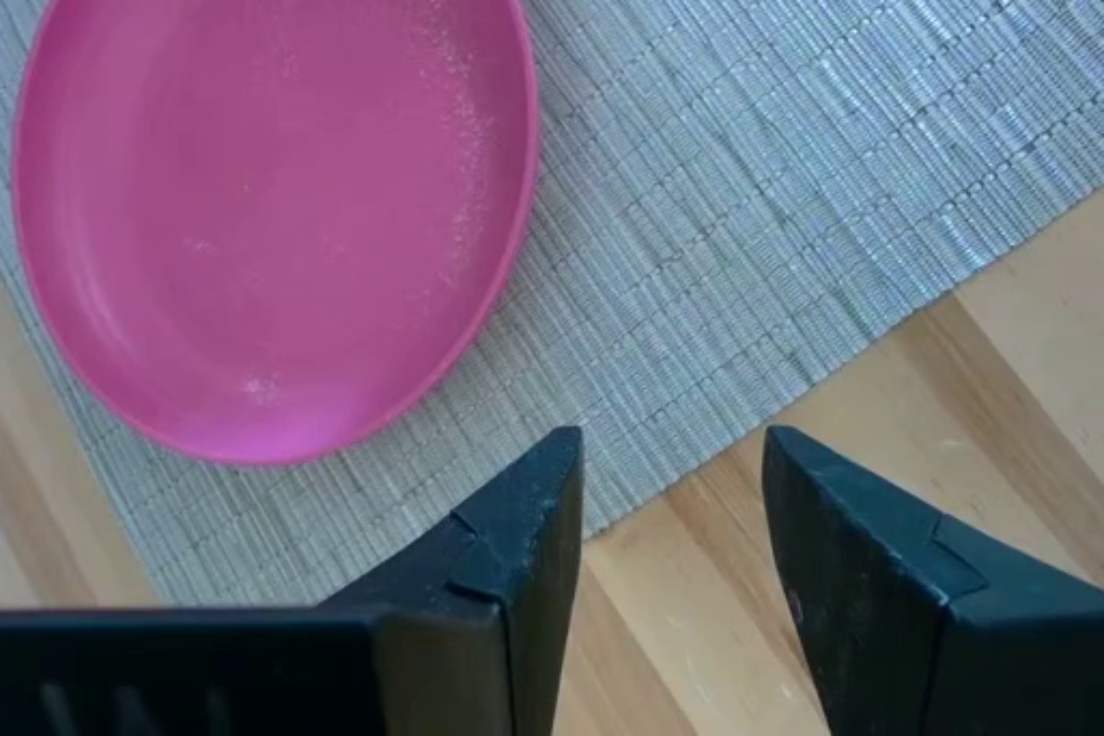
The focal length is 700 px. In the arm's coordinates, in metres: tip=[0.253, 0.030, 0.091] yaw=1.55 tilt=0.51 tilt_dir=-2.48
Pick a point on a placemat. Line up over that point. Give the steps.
Placemat: pixel (885, 220)
Going straight down, the gripper lands at: (770, 421)
Gap right in the picture ≈ 0.031 m
Gap up in the picture ≈ 0.055 m
Picture right, in the arm's axes = (cos(yaw), sin(yaw)) = (cos(1.55), sin(1.55)) = (0.021, 1.000)
Picture up, in the arm's axes = (-sin(yaw), cos(yaw)) = (-1.000, 0.021)
Move = gap right · picture right + gap up · picture up = 0.031 · (0.021, 1.000) + 0.055 · (-1.000, 0.021) = (-0.054, 0.032) m
Goal = tip + move = (0.253, 0.030) + (-0.054, 0.032) = (0.199, 0.062) m
Distance to move = √((-0.054)² + 0.032²) = 0.063 m
Lined up before the move (within 0.02 m)? 0.063 ≥ 0.02, so no
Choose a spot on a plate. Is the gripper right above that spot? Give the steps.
Plate: pixel (272, 201)
Going straight down, the gripper lands at: (770, 421)
Gap right in the picture ≈ -0.165 m
Gap up in the picture ≈ 0.071 m
Picture right, in the arm's axes = (cos(yaw), sin(yaw)) = (cos(1.55), sin(1.55)) = (0.021, 1.000)
Picture up, in the arm's axes = (-sin(yaw), cos(yaw)) = (-1.000, 0.021)
Move = gap right · picture right + gap up · picture up = -0.165 · (0.021, 1.000) + 0.071 · (-1.000, 0.021) = (-0.074, -0.164) m
Goal = tip + move = (0.253, 0.030) + (-0.074, -0.164) = (0.179, -0.134) m
Distance to move = √((-0.074)² + (-0.164)²) = 0.180 m
Lined up (within 0.02 m)? 0.180 ≥ 0.02, so no
